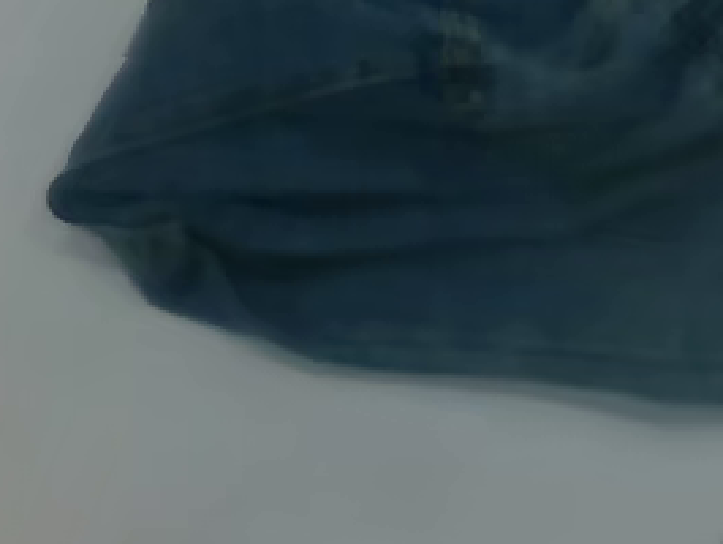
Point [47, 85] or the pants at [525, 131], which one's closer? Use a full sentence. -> Of the pants at [525, 131] and point [47, 85], the lower depth value goes to the pants at [525, 131].
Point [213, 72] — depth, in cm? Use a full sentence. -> The z-distance from the camera to point [213, 72] is 53.9cm.
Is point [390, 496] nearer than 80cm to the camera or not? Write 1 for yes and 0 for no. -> 1
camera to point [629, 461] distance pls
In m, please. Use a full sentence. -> Along the camera's viewing axis, point [629, 461] is 0.505m out.
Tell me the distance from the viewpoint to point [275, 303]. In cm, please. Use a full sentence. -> The depth of point [275, 303] is 53.4cm.
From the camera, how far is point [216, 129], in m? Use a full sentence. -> Seen from the camera, point [216, 129] lies at a depth of 0.534m.
